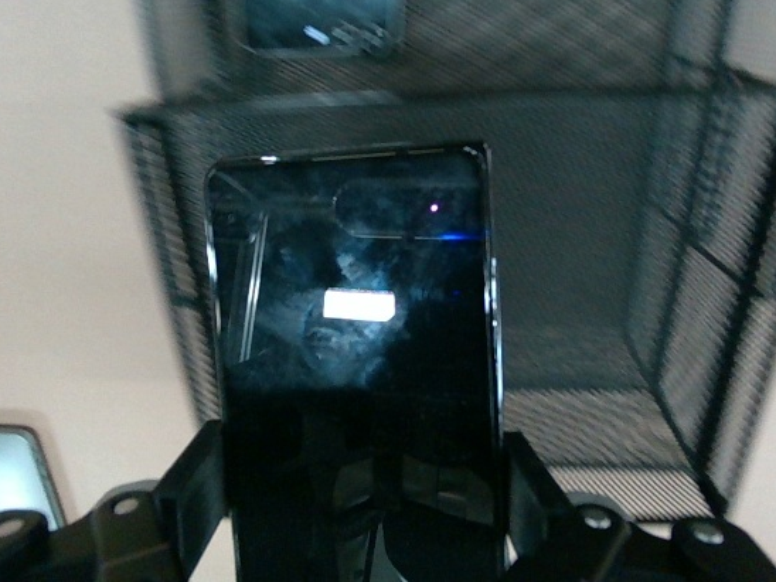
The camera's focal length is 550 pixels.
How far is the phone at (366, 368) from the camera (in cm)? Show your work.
Physical size ≈ 7.1 cm
Endpoints: (220, 377), (500, 360)
Apparent size = √((500 − 220)² + (377 − 360)²) = 281 px
Distance from the camera = focal length × physical size / apparent size = 550 × 7.1 / 281 = 13.9 cm
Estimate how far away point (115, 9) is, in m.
0.318
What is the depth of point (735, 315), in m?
0.242
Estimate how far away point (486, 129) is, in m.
0.337
